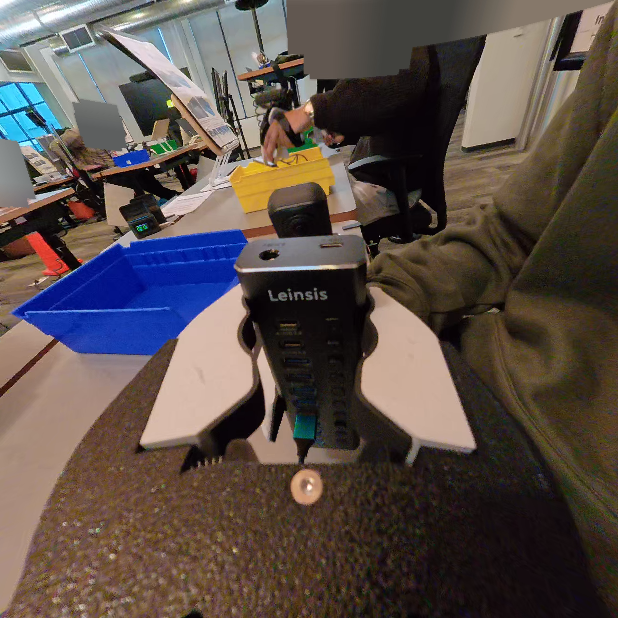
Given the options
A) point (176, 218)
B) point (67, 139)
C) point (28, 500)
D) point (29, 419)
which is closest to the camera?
point (28, 500)

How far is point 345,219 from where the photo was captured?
0.660 meters

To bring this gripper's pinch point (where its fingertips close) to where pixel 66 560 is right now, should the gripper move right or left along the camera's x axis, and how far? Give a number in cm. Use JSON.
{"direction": "left", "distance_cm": 4.0}

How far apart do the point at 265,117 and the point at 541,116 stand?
3628 millimetres

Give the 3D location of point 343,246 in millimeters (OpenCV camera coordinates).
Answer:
(13, -24, 99)

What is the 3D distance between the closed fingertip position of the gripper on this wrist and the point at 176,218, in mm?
936

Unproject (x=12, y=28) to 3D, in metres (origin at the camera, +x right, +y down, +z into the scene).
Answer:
(-5.037, -4.758, 4.403)

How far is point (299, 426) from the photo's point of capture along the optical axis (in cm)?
16.1

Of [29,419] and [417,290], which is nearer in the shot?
[417,290]

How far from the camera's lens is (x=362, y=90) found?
0.664 meters

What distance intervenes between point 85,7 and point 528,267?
293.48 inches

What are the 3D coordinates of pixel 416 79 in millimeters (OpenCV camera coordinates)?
(273, -585, 660)

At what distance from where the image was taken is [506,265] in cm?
30.8

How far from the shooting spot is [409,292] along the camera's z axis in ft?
0.969

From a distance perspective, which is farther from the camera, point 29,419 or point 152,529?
point 29,419

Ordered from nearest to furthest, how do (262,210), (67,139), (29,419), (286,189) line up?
(286,189) → (29,419) → (262,210) → (67,139)

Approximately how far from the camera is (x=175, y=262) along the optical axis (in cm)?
51.6

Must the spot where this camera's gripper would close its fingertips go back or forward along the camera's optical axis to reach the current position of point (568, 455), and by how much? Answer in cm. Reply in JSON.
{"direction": "forward", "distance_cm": 3.5}

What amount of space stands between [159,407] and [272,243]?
69 mm

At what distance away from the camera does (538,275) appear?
250 mm

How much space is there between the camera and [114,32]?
854 millimetres

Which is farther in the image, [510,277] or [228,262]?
[228,262]

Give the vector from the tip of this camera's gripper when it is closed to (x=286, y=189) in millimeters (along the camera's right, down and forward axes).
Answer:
(-16, -79, 52)

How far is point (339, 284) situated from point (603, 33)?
12.64 inches

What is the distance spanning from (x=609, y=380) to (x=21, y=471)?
559 mm

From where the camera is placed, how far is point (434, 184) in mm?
966

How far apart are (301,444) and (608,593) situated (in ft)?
0.641
